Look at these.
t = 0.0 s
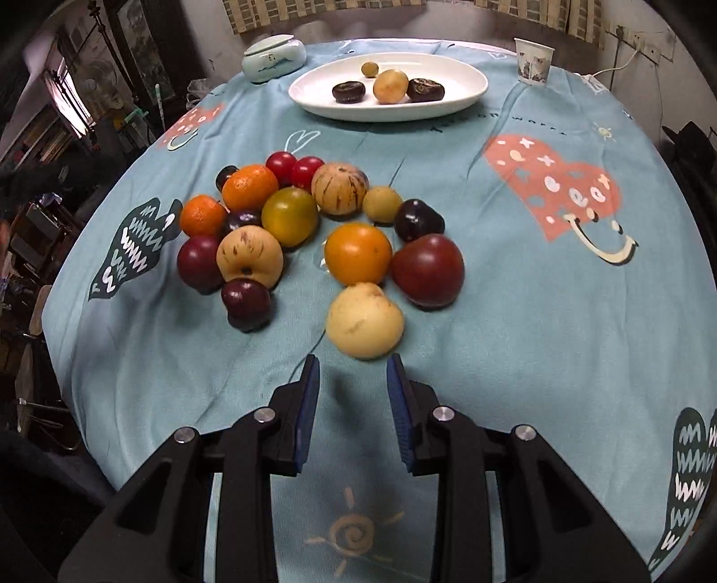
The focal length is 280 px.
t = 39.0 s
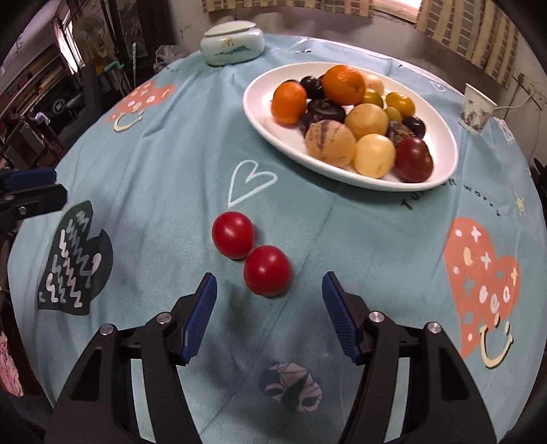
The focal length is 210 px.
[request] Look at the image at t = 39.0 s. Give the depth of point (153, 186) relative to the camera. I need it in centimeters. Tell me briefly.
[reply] Around 18.5 centimeters.
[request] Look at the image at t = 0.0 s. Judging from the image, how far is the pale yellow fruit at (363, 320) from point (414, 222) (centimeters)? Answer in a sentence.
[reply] It comes to 7.4 centimeters.
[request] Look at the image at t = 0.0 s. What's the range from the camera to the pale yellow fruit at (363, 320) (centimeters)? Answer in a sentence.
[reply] It's roughly 12.4 centimeters from the lens.
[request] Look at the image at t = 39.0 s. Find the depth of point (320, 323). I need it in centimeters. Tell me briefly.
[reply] Looks like 12.5 centimeters.
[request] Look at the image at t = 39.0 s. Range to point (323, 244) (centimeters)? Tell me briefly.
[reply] About 14.8 centimeters from the camera.
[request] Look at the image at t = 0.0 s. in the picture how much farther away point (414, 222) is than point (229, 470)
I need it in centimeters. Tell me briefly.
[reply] by 10.4 centimeters
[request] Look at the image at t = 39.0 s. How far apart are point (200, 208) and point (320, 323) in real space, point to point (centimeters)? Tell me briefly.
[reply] About 12.9 centimeters, straight-line.
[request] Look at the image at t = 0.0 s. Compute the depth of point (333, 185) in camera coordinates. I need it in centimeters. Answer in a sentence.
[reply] Point (333, 185) sits about 17.3 centimeters away.
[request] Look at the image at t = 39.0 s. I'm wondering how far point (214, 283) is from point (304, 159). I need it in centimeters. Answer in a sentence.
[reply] My estimate is 10.4 centimeters.
